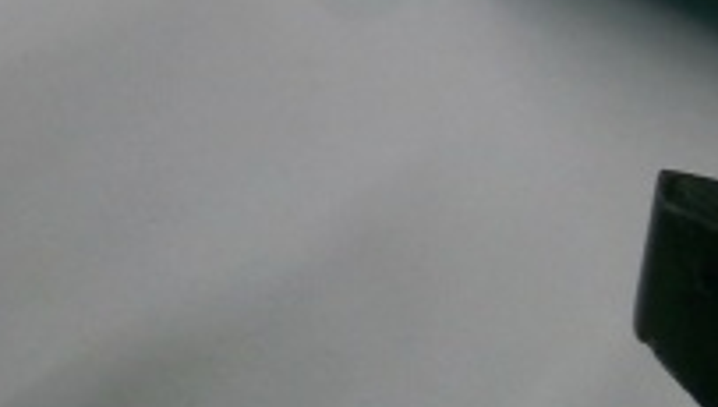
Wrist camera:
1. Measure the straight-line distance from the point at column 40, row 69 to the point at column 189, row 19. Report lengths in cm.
3.6 centimetres.
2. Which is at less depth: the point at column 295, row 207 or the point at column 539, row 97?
The point at column 295, row 207.
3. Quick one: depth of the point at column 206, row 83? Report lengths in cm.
16.2 centimetres.
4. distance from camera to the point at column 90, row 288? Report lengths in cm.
13.3 centimetres.
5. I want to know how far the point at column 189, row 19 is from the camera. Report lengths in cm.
17.0 centimetres.
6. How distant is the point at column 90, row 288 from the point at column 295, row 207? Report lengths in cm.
4.3 centimetres.
